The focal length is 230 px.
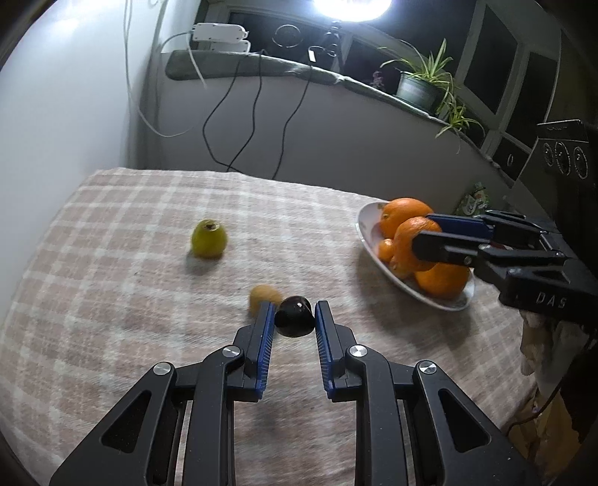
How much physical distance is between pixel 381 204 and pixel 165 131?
0.536 metres

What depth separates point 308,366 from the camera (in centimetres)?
15.0

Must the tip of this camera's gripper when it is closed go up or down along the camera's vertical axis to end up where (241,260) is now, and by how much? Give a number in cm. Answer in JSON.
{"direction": "up", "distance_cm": 2.4}

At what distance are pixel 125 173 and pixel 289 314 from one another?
0.315 metres

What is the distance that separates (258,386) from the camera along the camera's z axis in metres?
0.068

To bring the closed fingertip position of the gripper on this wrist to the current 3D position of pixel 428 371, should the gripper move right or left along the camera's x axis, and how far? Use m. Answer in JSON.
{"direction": "right", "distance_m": 0.047}

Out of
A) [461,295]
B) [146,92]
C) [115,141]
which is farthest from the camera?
[146,92]

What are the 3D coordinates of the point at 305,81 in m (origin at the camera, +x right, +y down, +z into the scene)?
(0.026, -0.398, 0.443)

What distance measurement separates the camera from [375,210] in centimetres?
28.7

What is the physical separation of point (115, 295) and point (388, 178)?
759 millimetres

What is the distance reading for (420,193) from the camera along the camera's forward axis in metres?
0.755

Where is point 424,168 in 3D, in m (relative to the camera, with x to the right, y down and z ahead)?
(0.452, -0.279, 0.679)

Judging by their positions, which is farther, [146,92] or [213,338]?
[146,92]

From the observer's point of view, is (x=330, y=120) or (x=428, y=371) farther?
(x=330, y=120)

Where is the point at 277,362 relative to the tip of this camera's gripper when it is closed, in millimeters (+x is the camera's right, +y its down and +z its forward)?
(-12, 45, 16)

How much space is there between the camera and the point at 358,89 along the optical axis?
0.475 m

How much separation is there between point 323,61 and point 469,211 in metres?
0.817

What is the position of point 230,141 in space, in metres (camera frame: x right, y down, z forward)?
(-0.159, -0.265, 0.509)

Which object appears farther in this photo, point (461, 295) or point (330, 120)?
point (330, 120)

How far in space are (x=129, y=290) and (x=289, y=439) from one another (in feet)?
0.531

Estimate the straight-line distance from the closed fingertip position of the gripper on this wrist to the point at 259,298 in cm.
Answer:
4.0

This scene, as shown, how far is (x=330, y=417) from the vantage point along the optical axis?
123 millimetres

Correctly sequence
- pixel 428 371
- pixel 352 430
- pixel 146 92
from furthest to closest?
pixel 146 92 → pixel 352 430 → pixel 428 371

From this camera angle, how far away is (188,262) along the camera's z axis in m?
0.190

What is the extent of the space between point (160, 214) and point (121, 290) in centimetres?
10.3

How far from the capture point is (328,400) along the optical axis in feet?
0.434

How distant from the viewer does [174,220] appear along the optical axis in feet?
0.726
